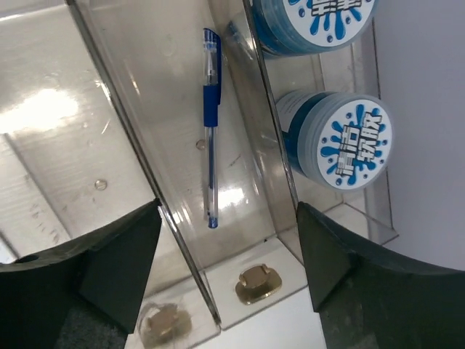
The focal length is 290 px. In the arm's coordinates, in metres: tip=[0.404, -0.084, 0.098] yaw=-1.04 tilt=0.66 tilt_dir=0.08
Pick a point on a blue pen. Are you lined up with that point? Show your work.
Blue pen: at (211, 123)
Spot straight below the gripper: (198, 168)
Gap right in the image: about 0.010 m
Gap up in the image: about 0.035 m
Image right, in the arm's axes = (cos(yaw), sin(yaw)) = (cos(-1.04), sin(-1.04)) = (0.506, -0.862)
Image up, in the arm's axes = (-sin(yaw), cos(yaw)) = (0.862, 0.506)
Move = gap right * image right + gap up * image up = 0.010 * (0.506, -0.862) + 0.035 * (0.862, 0.506) = (0.035, 0.009) m
Goal = tip + move = (0.404, -0.084) + (0.035, 0.009) = (0.439, -0.075) m
Distance to move = sqrt(0.035^2 + 0.009^2) = 0.036 m
Lined up (within 0.02 m)? 0.036 >= 0.02, so no
